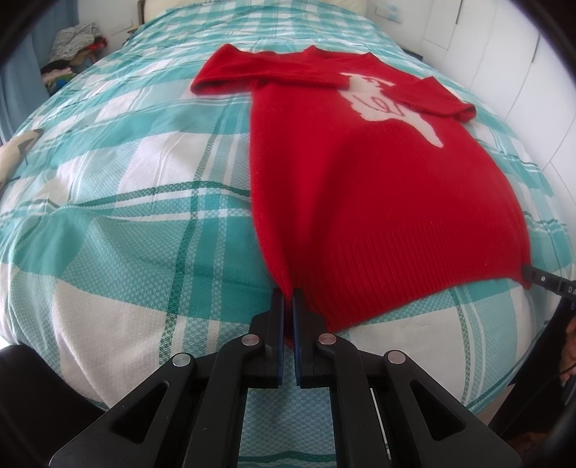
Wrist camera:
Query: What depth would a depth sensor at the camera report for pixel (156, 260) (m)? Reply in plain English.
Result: Measured from the camera, pixel (156, 260) is 0.109 m away.
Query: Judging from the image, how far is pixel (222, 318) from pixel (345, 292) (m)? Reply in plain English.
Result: The distance separating pixel (222, 318) and pixel (345, 292) is roughly 0.065 m.
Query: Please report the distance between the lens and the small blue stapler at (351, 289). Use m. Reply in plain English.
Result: I don't see any small blue stapler in this image.
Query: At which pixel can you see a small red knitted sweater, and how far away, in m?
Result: (378, 187), 0.149 m
